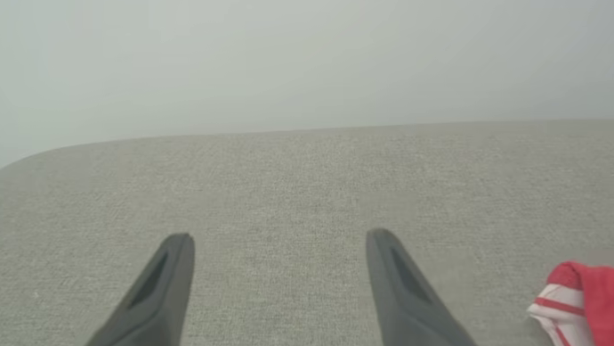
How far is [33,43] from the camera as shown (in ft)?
2.116

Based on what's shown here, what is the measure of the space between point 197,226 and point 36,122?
1.834 feet

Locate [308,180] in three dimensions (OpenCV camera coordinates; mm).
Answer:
(2, 6, 359)

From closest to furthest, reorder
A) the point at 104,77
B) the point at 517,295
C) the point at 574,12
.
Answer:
the point at 517,295
the point at 574,12
the point at 104,77

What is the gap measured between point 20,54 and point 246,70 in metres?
0.344

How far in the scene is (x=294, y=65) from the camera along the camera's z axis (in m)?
0.628

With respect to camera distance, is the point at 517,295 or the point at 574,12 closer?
the point at 517,295

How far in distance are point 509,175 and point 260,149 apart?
224 millimetres

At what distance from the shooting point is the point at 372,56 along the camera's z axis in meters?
0.612

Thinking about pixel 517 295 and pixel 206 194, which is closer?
pixel 517 295

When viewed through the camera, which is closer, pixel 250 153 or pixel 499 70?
pixel 250 153

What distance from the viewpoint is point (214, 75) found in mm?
646

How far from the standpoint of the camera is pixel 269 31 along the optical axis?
0.608m

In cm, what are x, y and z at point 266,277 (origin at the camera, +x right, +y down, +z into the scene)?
(-2.4, 6.3, 25.8)

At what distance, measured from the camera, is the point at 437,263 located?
0.840 feet

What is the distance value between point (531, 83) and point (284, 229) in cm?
47.8

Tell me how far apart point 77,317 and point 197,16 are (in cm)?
47.0

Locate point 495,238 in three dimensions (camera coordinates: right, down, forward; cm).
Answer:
(11.8, 4.1, 27.1)

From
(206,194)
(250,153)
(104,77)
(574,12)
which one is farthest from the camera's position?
(104,77)

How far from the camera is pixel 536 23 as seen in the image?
57.2 centimetres

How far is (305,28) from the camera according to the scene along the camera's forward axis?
602 mm

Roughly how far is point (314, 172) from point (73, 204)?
20.4 cm

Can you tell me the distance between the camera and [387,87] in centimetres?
63.1
